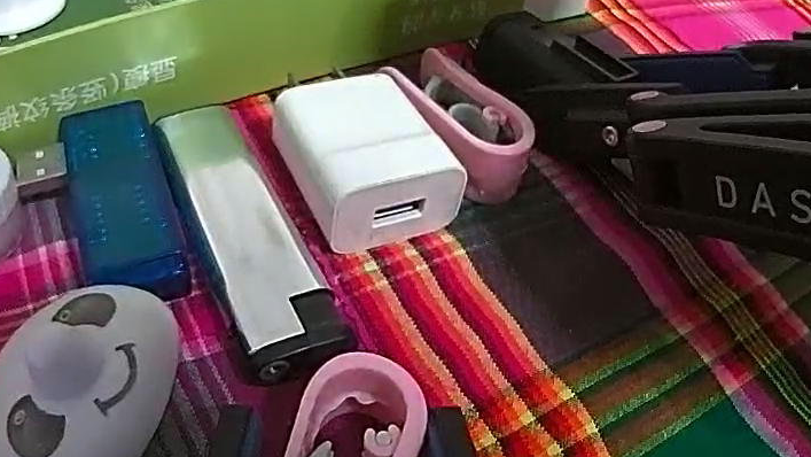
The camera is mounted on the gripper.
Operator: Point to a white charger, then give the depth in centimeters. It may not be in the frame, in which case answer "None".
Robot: (374, 168), 14.9 cm
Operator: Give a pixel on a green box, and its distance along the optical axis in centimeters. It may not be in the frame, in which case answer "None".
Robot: (153, 77), 16.8 cm
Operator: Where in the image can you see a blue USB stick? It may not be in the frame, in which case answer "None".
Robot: (124, 201)
